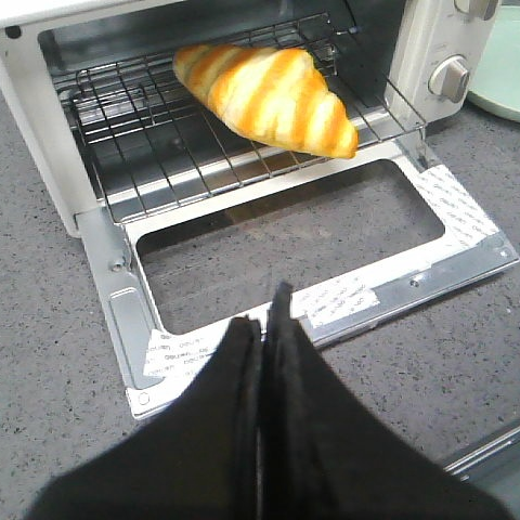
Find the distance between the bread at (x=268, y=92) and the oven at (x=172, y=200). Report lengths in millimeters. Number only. 110
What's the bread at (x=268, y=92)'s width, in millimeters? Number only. 63
